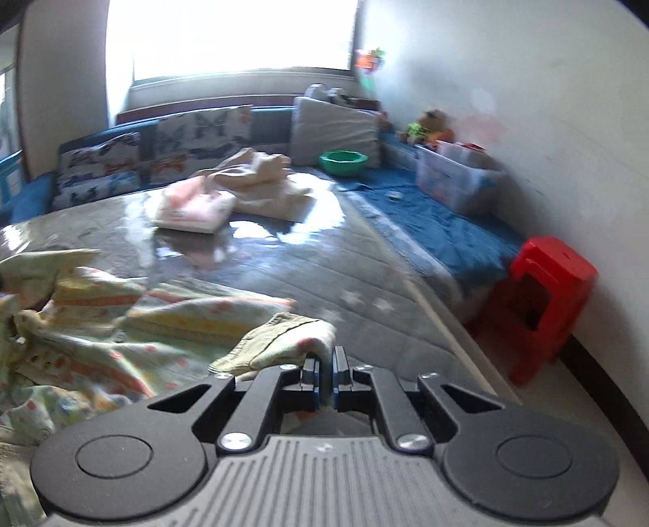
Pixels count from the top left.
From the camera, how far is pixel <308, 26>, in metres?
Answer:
2.10 m
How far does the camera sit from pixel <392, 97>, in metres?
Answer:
2.02 m
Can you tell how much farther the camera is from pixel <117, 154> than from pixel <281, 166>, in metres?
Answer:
0.89 m
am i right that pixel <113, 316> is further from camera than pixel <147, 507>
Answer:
yes
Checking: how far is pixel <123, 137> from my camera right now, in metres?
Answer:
1.42 m
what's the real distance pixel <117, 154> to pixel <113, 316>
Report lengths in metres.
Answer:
1.77 m
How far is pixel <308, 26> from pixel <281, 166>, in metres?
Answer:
2.69 m
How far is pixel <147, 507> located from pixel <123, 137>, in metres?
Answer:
2.07 m
